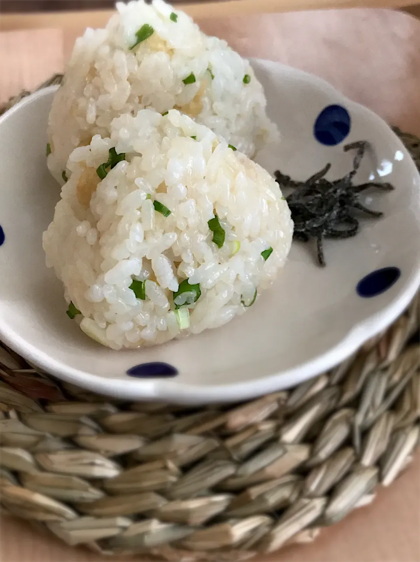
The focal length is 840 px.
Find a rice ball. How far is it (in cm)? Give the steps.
Pixel: (164, 230)
Edges: (59, 277), (275, 183)
Span in pixels = sqrt((275 - 59)**2 + (277 - 183)**2) = 236 px
Actual span ~ 6.6 cm
Depth = focal length * actual span / span in pixels = 840 * 6.6 / 236 = 23.5 cm
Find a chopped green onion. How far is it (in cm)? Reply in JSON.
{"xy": [217, 231], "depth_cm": 23.5}
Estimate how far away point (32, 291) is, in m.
0.258
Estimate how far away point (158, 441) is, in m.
0.226
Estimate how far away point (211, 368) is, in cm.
23.6
